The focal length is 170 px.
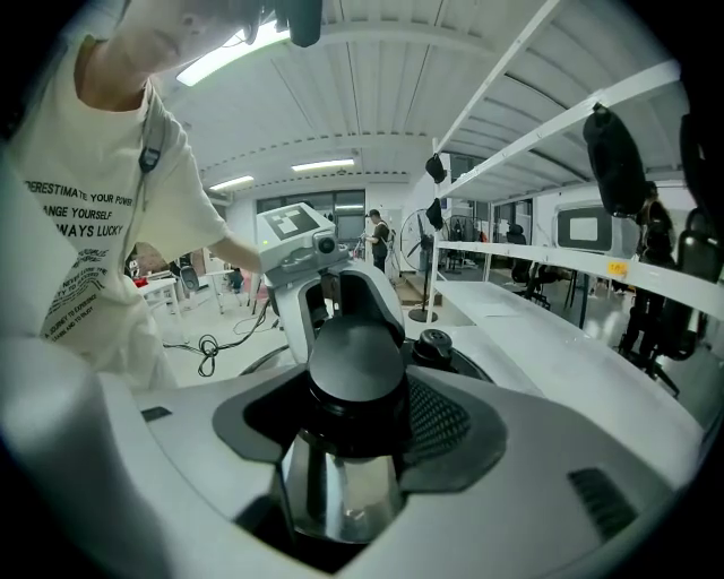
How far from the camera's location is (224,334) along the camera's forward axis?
1.888m

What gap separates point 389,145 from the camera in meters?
2.526

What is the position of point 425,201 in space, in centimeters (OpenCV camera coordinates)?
(174.0, -215.6, 402.3)

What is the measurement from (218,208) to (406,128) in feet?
18.266

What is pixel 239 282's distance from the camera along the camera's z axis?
314.6 centimetres

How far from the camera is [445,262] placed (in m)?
4.371

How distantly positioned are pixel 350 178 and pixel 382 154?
131.7 centimetres

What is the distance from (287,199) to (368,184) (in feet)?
7.575

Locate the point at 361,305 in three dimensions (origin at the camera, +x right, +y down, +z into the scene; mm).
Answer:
(3, 24, 193)

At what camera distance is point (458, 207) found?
4293 mm

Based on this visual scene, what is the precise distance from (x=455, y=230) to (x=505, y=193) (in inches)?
148.59

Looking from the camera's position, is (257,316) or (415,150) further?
(415,150)

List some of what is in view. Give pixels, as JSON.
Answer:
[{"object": "black valve knob", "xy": [434, 343]}]

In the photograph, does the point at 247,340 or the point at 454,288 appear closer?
the point at 454,288

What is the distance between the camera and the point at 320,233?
185 millimetres

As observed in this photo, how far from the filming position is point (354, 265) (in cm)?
19.4

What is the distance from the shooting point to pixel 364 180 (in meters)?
4.199

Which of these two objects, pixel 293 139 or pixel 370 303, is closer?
pixel 370 303
